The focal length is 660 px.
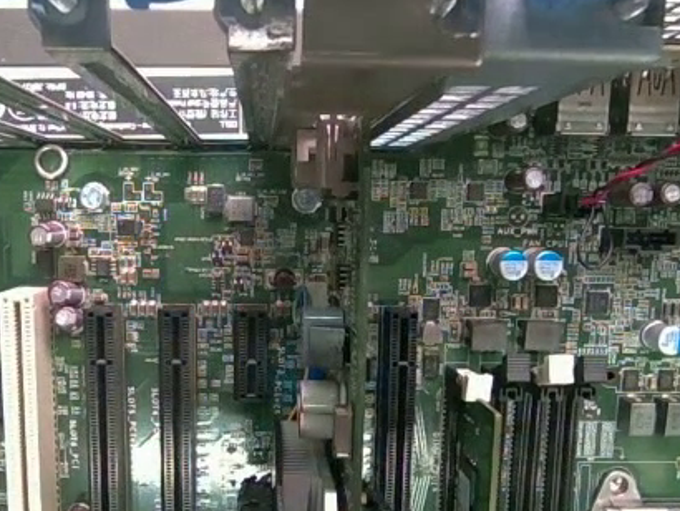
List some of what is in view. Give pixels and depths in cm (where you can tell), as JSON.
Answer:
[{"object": "gpu", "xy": [312, 385]}, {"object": "motherboard", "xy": [238, 238], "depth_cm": 18.0}]

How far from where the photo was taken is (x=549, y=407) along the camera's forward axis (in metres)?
0.189

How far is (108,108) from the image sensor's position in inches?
6.86

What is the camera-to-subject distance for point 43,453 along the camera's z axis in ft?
0.553

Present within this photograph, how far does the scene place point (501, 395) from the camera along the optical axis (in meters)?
0.179

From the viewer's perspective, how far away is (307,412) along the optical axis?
129 mm

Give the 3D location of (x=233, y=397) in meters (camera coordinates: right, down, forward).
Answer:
(-0.030, 0.040, 0.178)

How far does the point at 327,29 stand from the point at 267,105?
0.043 metres

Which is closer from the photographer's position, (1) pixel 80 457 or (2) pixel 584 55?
(2) pixel 584 55

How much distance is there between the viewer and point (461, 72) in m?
0.078

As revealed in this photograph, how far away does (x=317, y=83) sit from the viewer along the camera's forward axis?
0.082 metres

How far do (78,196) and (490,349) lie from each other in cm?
12.1

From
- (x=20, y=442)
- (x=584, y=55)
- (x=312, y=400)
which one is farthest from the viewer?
(x=20, y=442)

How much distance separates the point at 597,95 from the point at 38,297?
0.153m

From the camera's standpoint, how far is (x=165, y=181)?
0.578ft

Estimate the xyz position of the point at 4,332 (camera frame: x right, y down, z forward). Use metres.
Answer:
(-0.088, 0.020, 0.161)

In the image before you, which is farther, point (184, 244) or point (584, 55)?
point (184, 244)
